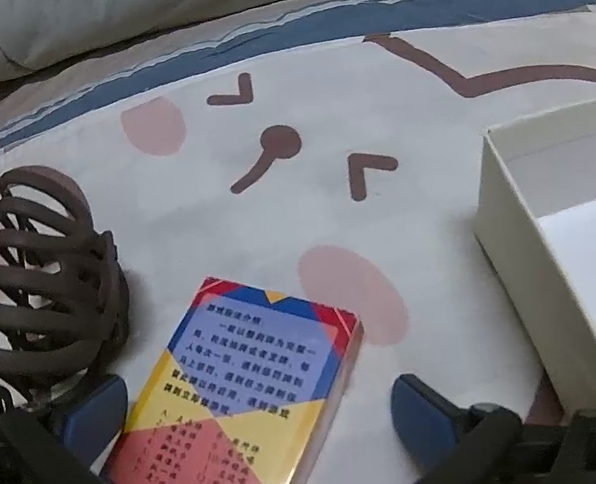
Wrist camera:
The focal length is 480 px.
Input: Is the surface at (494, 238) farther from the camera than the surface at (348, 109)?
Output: No.
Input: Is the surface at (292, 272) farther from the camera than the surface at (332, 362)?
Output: Yes.
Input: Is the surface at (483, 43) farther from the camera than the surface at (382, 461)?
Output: Yes.
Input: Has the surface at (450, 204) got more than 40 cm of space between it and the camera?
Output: No.
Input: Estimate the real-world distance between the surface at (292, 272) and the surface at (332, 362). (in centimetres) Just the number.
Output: 4.9
